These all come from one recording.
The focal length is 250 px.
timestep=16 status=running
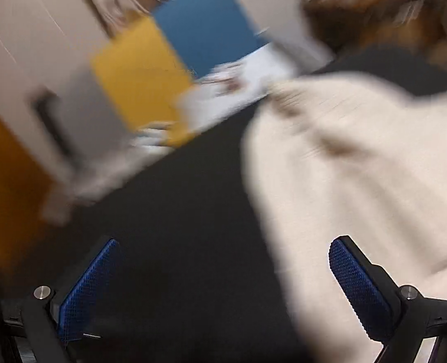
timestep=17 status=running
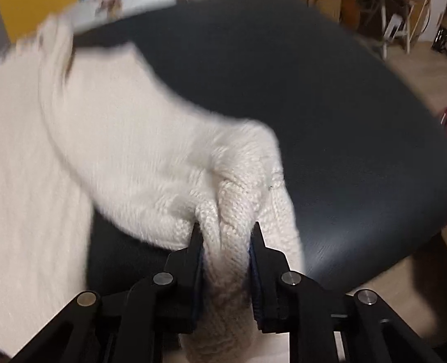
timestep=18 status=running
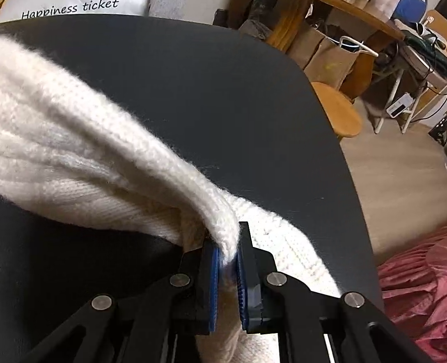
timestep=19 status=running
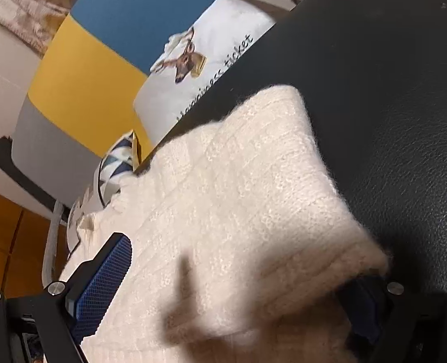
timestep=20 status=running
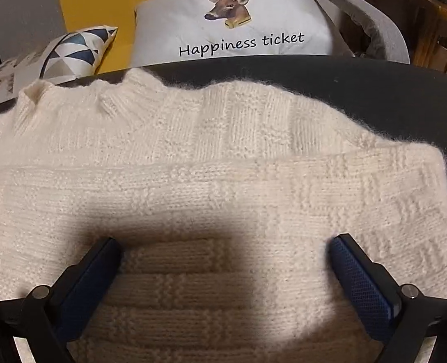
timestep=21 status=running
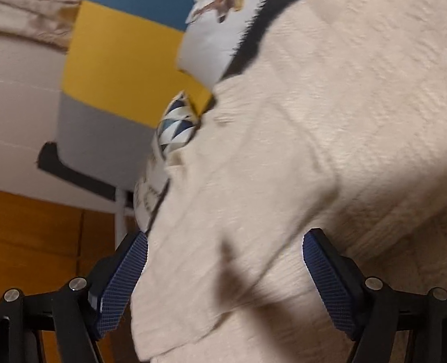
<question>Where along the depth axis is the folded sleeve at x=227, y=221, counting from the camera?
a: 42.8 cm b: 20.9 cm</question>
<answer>b</answer>
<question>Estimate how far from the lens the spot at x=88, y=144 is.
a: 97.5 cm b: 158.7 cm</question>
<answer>a</answer>
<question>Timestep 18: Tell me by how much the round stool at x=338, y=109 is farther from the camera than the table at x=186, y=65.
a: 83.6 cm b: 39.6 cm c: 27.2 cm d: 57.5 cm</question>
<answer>d</answer>
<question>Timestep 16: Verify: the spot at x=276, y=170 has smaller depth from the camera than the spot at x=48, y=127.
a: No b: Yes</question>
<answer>b</answer>
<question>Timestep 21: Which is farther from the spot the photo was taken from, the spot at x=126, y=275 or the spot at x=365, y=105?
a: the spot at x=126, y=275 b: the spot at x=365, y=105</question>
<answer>b</answer>
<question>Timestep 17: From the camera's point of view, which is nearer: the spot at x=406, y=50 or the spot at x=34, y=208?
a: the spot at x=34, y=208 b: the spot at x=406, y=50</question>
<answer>a</answer>
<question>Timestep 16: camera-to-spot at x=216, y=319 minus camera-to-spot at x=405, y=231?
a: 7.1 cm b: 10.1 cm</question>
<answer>a</answer>
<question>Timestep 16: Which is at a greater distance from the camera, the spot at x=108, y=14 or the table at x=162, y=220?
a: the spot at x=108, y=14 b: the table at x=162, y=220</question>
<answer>a</answer>
